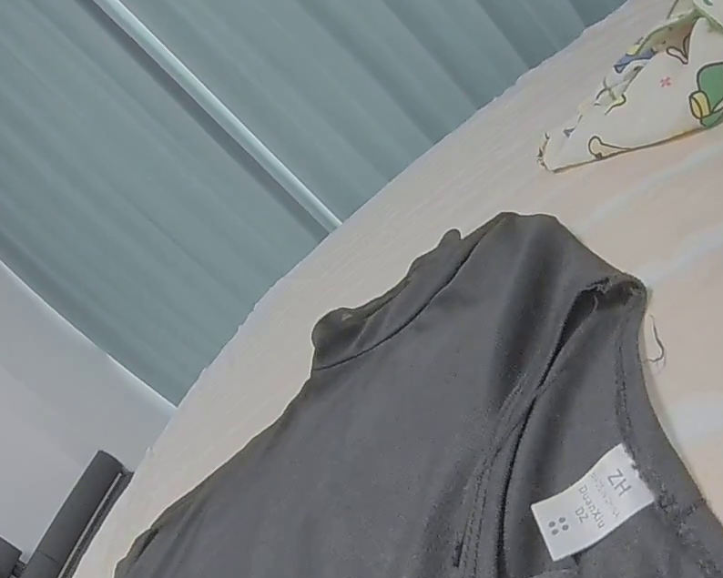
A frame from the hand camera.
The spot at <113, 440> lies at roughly 237.8 cm from the camera.
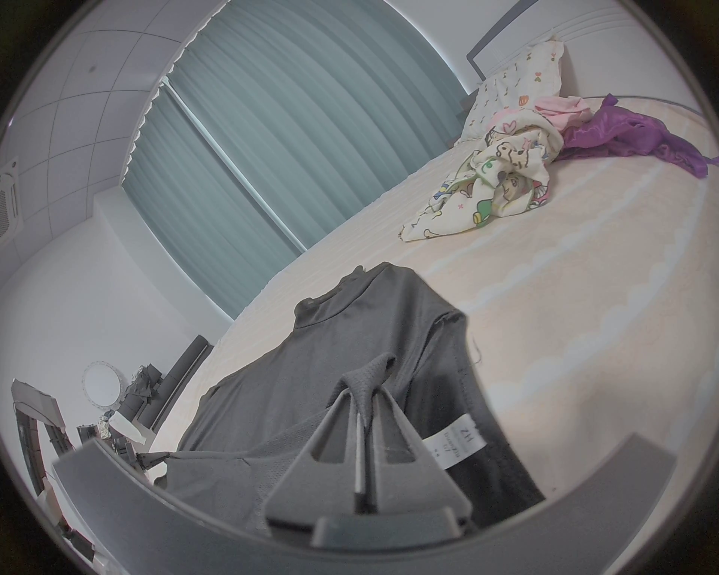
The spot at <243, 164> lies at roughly 130.0 cm from the camera.
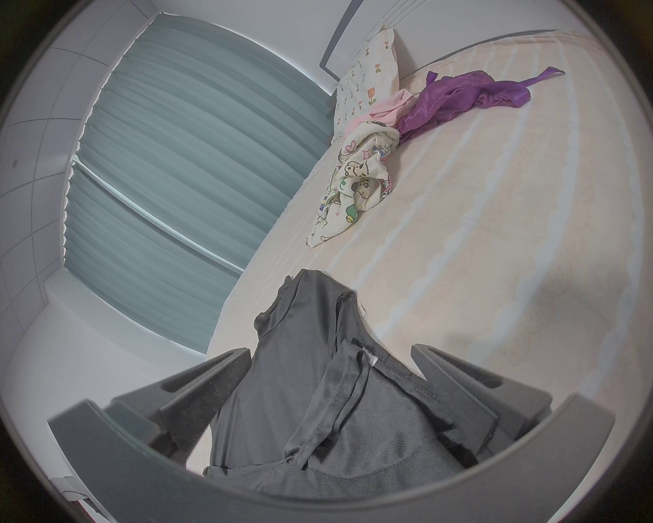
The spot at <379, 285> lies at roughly 19.7 cm from the camera.
